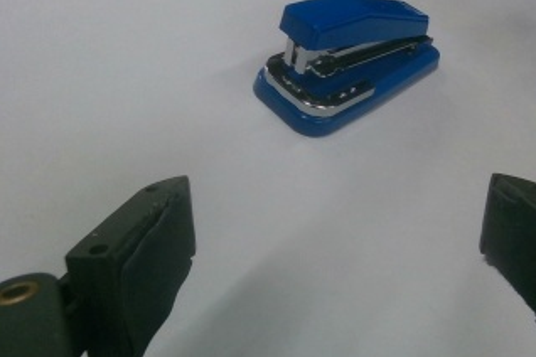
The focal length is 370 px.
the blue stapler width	3 inches
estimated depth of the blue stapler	8 inches
